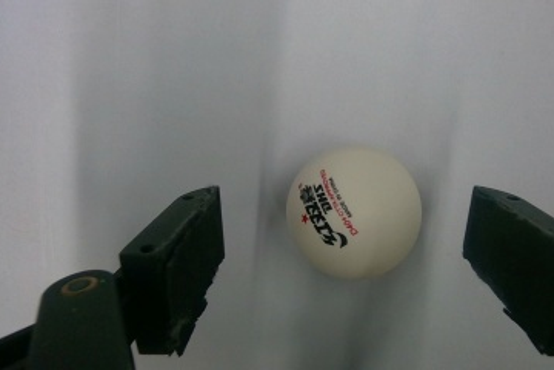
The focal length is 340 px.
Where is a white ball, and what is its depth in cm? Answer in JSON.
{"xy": [354, 213], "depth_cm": 8.9}
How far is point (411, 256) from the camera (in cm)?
13.2
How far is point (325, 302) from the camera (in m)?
0.137
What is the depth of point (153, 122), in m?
0.128
